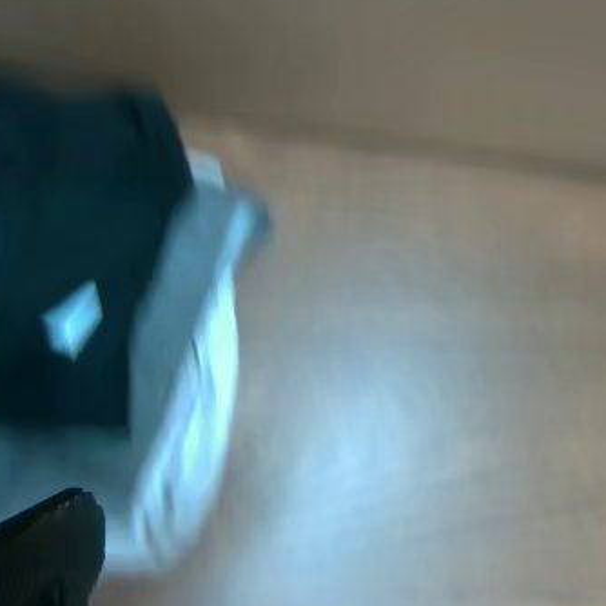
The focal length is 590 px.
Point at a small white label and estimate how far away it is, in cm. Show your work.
Pixel: (71, 322)
Opposite edges: (49, 343), (98, 307)
Apparent size = √((98 − 49)² + (343 − 307)²) = 61 px
Physical size ≈ 2.7 cm
Distance from the camera = focal length × physical size ÷ apparent size = 590 × 2.7 ÷ 61 = 26.1 cm
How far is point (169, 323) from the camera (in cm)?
33.3
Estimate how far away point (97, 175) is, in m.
0.30
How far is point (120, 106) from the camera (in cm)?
32.2
